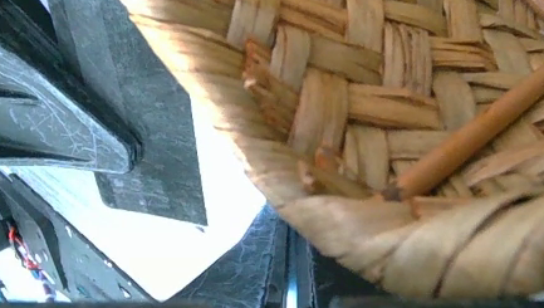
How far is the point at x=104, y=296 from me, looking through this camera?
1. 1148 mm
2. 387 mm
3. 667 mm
2
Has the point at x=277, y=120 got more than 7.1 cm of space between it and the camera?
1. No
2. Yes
1
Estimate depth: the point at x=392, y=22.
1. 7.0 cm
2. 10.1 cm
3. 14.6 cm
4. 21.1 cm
1
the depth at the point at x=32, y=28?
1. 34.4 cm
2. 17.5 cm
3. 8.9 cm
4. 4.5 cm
2
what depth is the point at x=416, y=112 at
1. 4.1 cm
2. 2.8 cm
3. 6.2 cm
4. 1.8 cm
3
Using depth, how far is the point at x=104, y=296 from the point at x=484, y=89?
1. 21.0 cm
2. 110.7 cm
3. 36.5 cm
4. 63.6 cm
3
